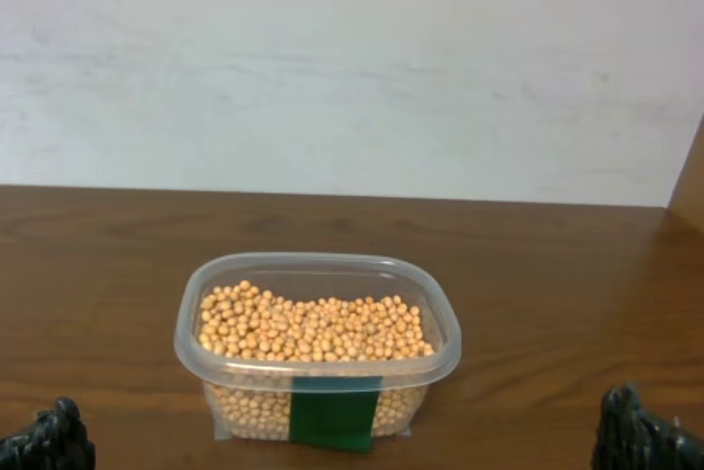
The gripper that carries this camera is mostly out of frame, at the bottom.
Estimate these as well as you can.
1. How far do the arm's fingertips sit from the green label at <330, 415> (cm)? Just the number.
18.8
